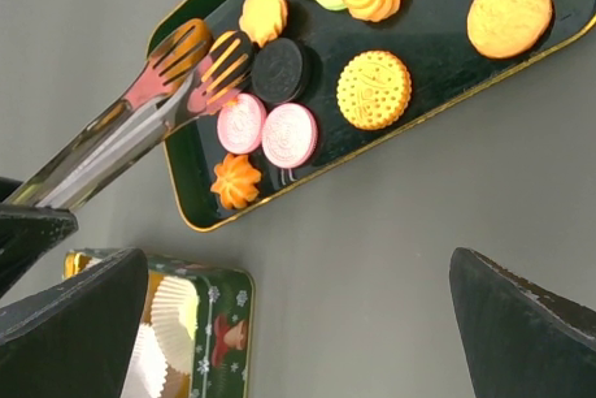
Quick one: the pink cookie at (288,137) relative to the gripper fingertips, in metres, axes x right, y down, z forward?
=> -0.011, -0.056, 0.199
